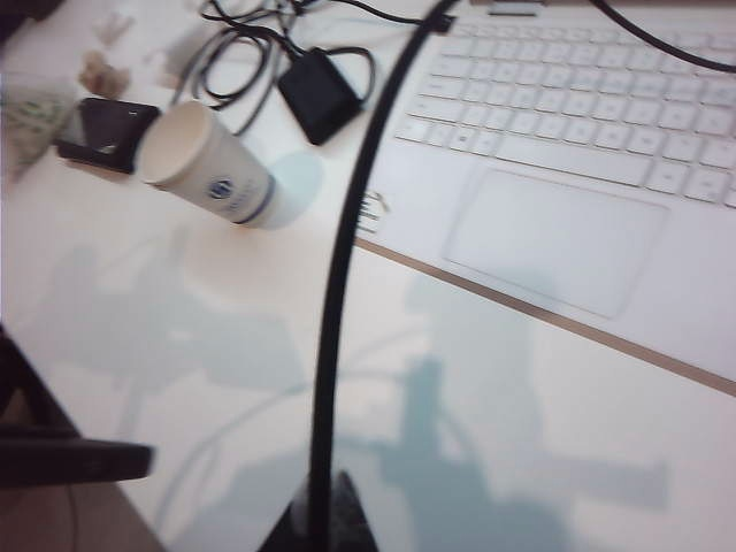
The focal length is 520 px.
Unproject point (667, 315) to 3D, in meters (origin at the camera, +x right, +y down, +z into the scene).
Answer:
(0.145, 0.021, 0.260)

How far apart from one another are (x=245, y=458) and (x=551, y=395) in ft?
0.696

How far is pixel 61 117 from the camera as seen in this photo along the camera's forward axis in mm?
732

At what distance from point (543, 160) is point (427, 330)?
129mm

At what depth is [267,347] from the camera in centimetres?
39.3

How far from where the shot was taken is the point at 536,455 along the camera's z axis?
0.893ft

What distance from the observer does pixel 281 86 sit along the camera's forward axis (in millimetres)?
479

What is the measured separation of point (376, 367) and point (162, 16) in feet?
2.039

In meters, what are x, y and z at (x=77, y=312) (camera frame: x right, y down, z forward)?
(-0.304, 0.039, 0.538)

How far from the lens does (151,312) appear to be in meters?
0.479

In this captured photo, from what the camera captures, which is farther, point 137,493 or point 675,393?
point 137,493

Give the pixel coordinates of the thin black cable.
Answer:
[346, 254]

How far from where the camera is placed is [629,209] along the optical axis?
0.289 meters

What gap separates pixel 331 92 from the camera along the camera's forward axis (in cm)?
43.7

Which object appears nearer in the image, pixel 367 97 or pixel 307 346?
pixel 307 346

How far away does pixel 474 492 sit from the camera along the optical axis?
0.920 ft

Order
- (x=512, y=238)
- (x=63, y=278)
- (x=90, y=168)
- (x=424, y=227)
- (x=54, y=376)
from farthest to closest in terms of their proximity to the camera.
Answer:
(x=90, y=168) → (x=63, y=278) → (x=54, y=376) → (x=424, y=227) → (x=512, y=238)
